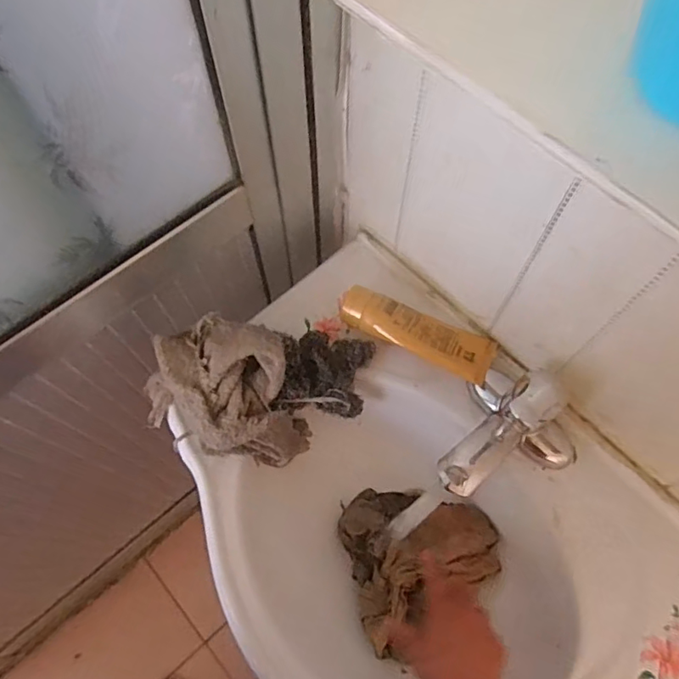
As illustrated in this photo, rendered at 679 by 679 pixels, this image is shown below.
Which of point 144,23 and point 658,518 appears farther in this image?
point 658,518

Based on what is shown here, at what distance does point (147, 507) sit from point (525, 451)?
823mm

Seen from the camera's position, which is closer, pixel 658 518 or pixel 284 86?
pixel 284 86

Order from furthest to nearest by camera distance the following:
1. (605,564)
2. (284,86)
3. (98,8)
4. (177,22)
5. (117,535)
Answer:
(117,535) > (605,564) > (284,86) > (177,22) > (98,8)

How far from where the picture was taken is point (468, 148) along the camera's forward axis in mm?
463

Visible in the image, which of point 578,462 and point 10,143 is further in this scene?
point 578,462

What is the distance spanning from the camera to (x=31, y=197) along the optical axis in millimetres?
414

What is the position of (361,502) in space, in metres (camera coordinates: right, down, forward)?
(0.028, 0.204, 0.682)

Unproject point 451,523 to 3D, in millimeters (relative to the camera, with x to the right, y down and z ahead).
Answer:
(133, 219, 648)

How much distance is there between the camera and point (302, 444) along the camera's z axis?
2.057 feet

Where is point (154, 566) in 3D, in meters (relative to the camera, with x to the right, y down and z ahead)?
(-0.426, 0.521, 1.250)

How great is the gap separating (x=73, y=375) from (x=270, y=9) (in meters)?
0.423

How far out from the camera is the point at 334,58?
1.654 ft

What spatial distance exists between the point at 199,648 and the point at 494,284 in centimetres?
108.2

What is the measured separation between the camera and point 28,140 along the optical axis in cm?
37.9

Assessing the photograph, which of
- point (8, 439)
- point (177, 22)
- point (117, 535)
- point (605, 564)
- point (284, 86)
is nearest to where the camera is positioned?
point (177, 22)

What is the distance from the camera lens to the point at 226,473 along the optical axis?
1.931ft

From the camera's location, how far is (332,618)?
56.9 centimetres

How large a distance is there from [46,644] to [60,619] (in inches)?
2.95

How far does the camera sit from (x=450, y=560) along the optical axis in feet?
2.004

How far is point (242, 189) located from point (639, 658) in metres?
0.602

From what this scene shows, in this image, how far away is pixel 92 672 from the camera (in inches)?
47.91

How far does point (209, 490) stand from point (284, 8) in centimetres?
45.9
